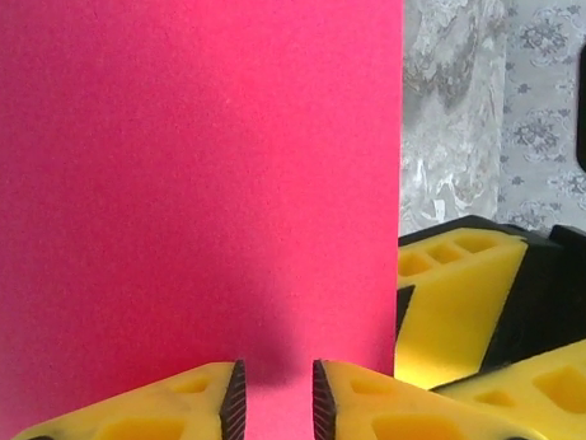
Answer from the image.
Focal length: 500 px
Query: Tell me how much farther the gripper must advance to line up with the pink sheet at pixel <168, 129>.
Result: 1.1 centimetres
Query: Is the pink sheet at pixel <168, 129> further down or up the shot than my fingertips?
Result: up
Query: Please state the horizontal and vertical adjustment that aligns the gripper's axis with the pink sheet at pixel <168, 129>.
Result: left: 1.9 centimetres / up: 4.7 centimetres
